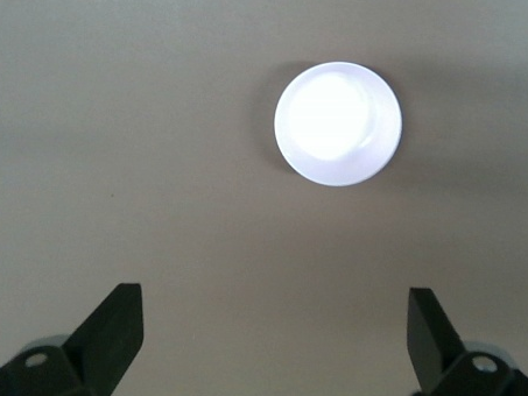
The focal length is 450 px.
### The white bowl at 338,114 — how far ahead of the fingertips along the approach axis?
29.3cm along the approach axis.

### Distance and direction, both horizontal and vertical, from the gripper's aim to the white bowl at 338,114?
Jog 4.4cm right and 6.4cm up.

